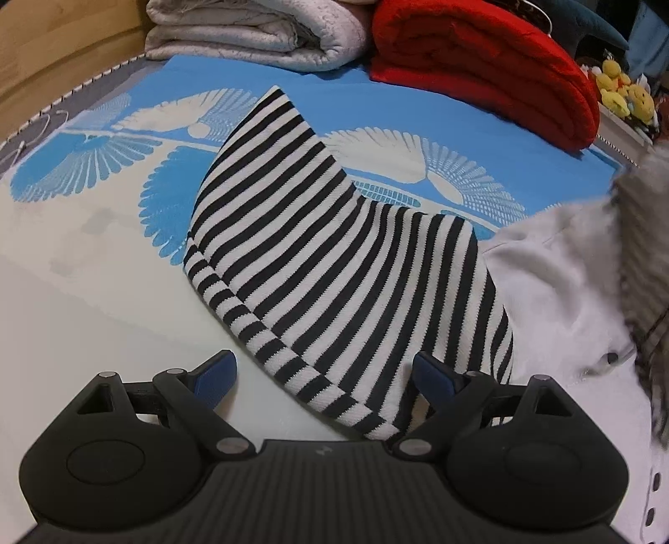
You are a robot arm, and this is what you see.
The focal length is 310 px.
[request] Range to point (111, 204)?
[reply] Its depth is about 0.244 metres.
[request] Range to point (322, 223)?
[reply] Its depth is about 0.221 metres.
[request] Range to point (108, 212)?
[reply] Its depth is about 0.237 metres.
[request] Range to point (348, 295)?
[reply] Its depth is about 0.199 metres.
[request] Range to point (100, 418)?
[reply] Its depth is about 0.057 metres.
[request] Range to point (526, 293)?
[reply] Its depth is about 0.197 metres.
